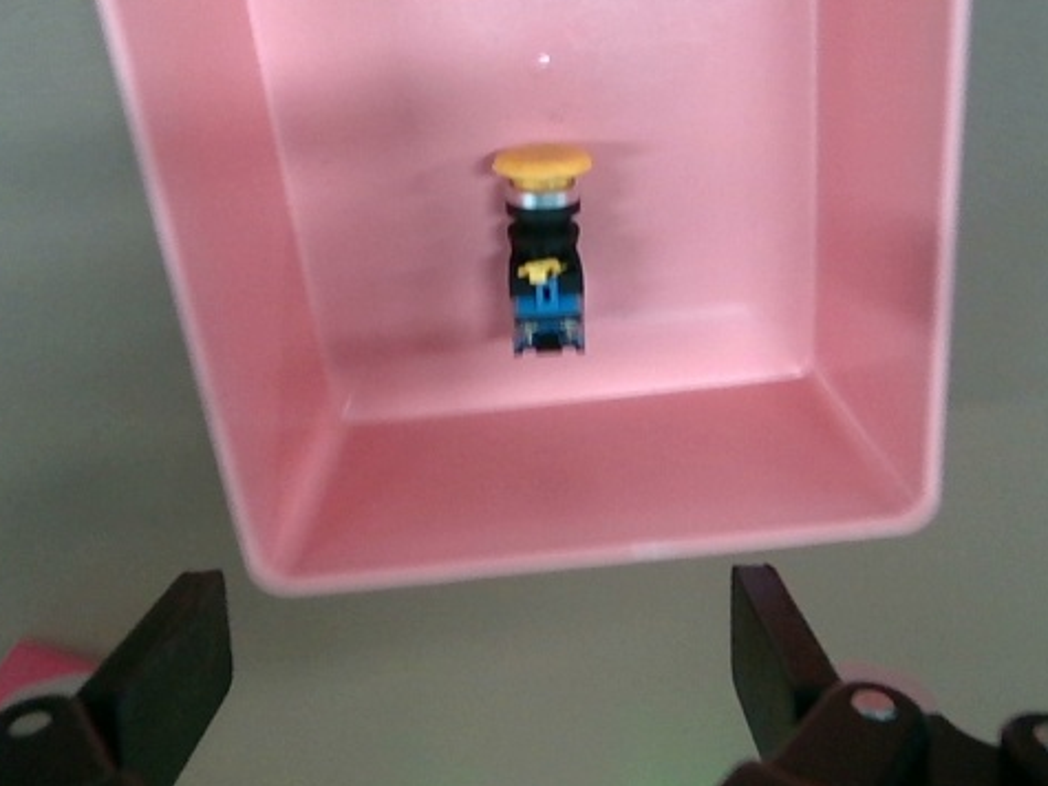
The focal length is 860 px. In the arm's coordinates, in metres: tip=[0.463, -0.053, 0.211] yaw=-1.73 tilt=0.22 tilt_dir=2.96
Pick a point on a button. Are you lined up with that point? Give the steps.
Button: at (537, 252)
Where the gripper would land: (505, 267)
Error right in the image ≈ 0.012 m
Error up in the image ≈ 0.006 m
Image right, in the arm's axes = (cos(yaw), sin(yaw)) = (cos(-1.73), sin(-1.73)) = (-0.159, -0.987)
Image up, in the arm's axes = (-sin(yaw), cos(yaw)) = (0.987, -0.159)
Move = error right * image right + error up * image up = 0.012 * (-0.159, -0.987) + 0.006 * (0.987, -0.159) = (0.004, -0.013) m
Target = tip + move = (0.463, -0.053) + (0.004, -0.013) = (0.467, -0.066) m
Distance to move = sqrt(0.004^2 + (-0.013)^2) = 0.014 m
Lined up (within 0.02 m)? 0.014 < 0.02, so yes
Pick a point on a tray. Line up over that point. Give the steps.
Tray: at (234, 243)
Where the gripper would land: (505, 267)
Error right in the image ≈ -0.096 m
Error up in the image ≈ 0.019 m
Image right, in the arm's axes = (cos(yaw), sin(yaw)) = (cos(-1.73), sin(-1.73)) = (-0.159, -0.987)
Image up, in the arm's axes = (-sin(yaw), cos(yaw)) = (0.987, -0.159)
Move = error right * image right + error up * image up = -0.096 * (-0.159, -0.987) + 0.019 * (0.987, -0.159) = (0.034, 0.092) m
Target = tip + move = (0.463, -0.053) + (0.034, 0.092) = (0.497, 0.039) m
Distance to move = sqrt(0.034^2 + 0.092^2) = 0.098 m
Lined up to begin with (within 0.02 m)? 0.098 >= 0.02, so no
